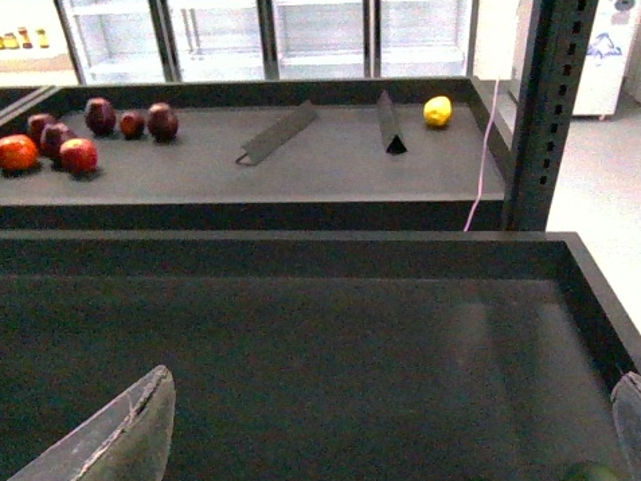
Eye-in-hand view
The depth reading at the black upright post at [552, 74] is sixty-five centimetres.
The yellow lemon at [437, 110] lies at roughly one hundred thirty centimetres from the camera.
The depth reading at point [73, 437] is eight centimetres.
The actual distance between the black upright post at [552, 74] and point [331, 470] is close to fifty-three centimetres.
